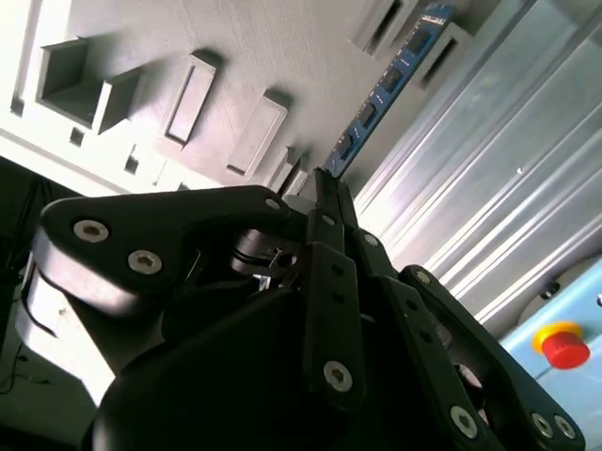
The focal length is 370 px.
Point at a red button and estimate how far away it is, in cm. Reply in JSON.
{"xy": [565, 351], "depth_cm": 27.3}
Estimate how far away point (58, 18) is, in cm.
21.7
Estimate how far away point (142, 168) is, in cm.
26.8
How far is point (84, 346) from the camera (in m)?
0.070
